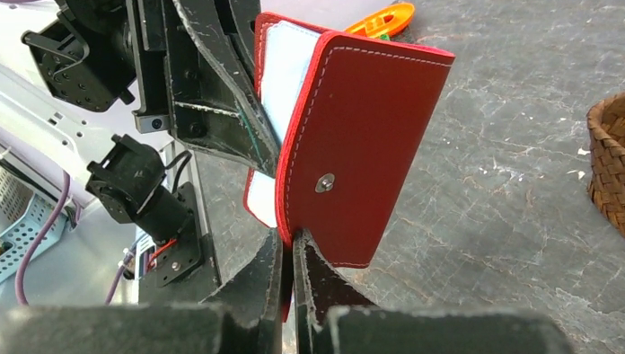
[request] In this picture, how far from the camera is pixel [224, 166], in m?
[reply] 0.617 m.
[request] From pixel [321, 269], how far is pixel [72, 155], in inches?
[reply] 16.8 in.
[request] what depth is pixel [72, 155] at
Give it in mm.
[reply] 423 mm.
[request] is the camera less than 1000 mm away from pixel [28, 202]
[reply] Yes.
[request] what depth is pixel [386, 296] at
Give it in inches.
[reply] 12.7 in.
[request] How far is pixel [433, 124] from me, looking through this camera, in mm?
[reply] 446 mm.
